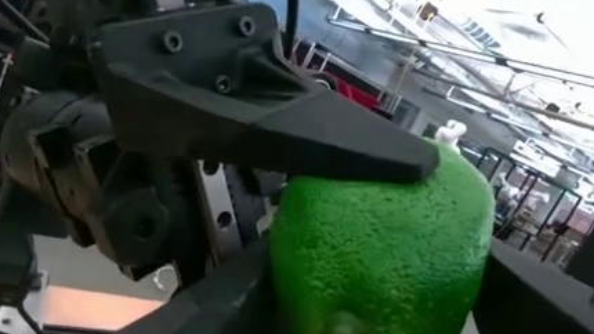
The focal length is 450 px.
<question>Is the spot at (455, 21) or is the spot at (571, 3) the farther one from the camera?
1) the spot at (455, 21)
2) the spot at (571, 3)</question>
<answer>1</answer>
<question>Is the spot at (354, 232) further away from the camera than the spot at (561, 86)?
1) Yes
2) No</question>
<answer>2</answer>
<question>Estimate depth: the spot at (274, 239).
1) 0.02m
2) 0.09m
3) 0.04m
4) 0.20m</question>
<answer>2</answer>
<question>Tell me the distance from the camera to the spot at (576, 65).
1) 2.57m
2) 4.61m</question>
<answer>2</answer>
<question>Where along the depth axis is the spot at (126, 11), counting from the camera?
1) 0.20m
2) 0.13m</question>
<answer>2</answer>
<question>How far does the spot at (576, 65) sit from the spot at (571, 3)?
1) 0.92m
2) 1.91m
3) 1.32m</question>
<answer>1</answer>
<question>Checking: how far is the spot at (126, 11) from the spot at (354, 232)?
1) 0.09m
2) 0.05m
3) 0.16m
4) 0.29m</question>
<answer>1</answer>
